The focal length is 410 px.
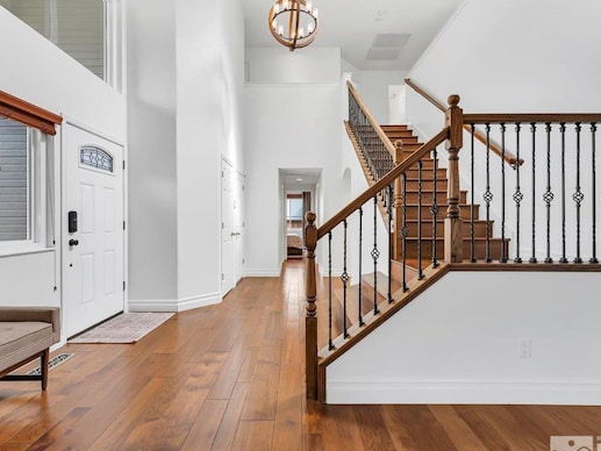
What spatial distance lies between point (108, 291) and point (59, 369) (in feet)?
5.30

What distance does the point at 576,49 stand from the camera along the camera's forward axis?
10.4 feet

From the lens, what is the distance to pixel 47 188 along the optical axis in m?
3.82

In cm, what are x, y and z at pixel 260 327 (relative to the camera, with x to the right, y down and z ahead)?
(-43, 111, 452)

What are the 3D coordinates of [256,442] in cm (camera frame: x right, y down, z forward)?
(-23, 114, 219)

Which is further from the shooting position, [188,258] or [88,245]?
[188,258]

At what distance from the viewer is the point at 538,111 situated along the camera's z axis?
12.0ft

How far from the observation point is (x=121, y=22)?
5.11 m

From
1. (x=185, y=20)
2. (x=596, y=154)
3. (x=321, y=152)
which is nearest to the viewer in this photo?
(x=596, y=154)

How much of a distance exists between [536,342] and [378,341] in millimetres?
1005

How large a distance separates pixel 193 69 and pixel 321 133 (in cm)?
368

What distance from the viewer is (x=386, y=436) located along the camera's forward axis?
7.36 feet

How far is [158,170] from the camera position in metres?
5.29

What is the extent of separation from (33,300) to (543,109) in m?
4.70

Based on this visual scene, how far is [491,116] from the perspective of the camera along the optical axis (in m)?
2.70

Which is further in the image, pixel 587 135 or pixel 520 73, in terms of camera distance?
pixel 520 73

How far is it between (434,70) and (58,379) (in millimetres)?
6505

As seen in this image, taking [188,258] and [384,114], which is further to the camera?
[384,114]

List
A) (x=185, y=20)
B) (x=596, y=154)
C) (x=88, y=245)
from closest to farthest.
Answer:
(x=596, y=154), (x=88, y=245), (x=185, y=20)

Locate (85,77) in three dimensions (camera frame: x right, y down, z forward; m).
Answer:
(-2.27, -1.56, 4.33)

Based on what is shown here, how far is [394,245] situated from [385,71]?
800 centimetres

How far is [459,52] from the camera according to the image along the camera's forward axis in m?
5.57

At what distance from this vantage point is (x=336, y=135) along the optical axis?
8.61 meters
